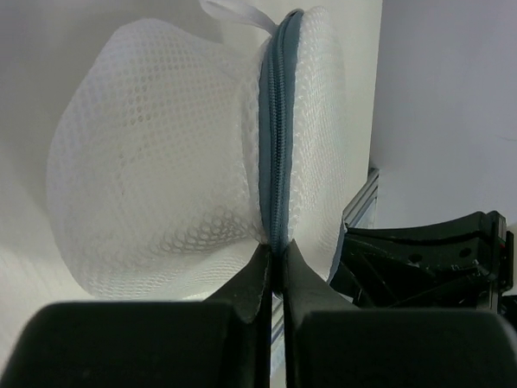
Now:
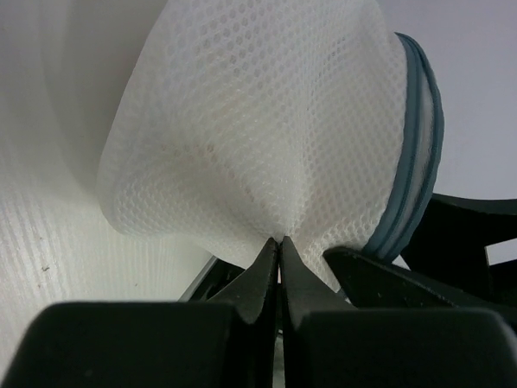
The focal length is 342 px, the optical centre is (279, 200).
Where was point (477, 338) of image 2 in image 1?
on the gripper
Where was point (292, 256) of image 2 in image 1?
on the gripper
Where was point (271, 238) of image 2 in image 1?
moved
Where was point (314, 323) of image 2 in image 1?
on the gripper
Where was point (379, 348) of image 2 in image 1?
on the gripper
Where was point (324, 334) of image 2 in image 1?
on the gripper
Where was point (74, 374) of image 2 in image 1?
on the gripper
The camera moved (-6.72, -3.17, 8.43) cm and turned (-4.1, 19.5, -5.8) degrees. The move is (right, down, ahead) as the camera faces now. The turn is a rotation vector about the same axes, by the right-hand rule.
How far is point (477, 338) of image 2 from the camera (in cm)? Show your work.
In image 1: it moves with the camera, so can't triangulate
Depth by eye ~ 3.3 cm
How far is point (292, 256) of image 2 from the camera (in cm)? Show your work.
In image 1: it moves with the camera, so can't triangulate
Depth by eye ~ 12.0 cm
